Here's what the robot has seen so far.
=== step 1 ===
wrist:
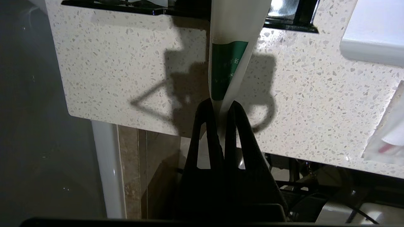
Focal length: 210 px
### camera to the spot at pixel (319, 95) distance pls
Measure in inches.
8.7 in.

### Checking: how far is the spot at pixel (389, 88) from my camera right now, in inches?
8.1 in.

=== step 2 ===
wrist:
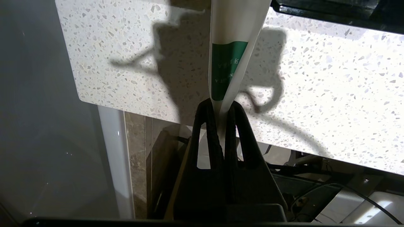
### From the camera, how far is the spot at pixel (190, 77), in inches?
8.4 in.

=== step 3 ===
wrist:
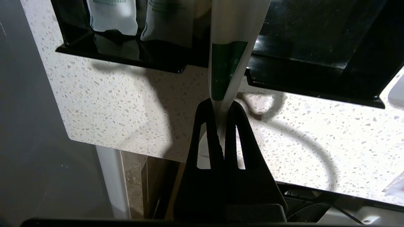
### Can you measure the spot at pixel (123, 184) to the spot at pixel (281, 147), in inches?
26.1 in.

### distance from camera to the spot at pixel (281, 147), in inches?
8.7 in.

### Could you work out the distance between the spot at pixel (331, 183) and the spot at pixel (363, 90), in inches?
6.2 in.

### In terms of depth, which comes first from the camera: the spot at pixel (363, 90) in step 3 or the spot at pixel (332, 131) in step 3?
The spot at pixel (363, 90) in step 3.

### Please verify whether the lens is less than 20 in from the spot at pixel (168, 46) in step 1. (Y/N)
Y.

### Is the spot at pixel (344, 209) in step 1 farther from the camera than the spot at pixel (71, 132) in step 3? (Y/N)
Y.

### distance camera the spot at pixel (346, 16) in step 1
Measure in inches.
7.4 in.

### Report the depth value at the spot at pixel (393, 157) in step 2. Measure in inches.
9.0 in.

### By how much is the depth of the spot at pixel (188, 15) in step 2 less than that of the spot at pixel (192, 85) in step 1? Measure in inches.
2.5 in.

